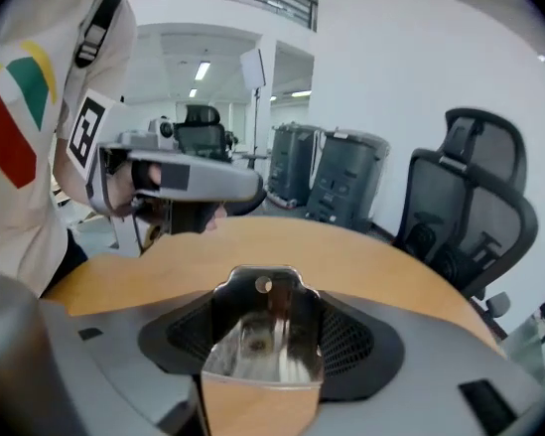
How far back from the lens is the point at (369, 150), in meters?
1.063 meters
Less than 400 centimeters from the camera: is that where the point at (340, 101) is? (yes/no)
yes
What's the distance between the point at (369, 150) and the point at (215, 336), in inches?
57.0 inches
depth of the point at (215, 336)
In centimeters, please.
7.5 centimeters
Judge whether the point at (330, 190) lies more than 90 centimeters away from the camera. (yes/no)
yes
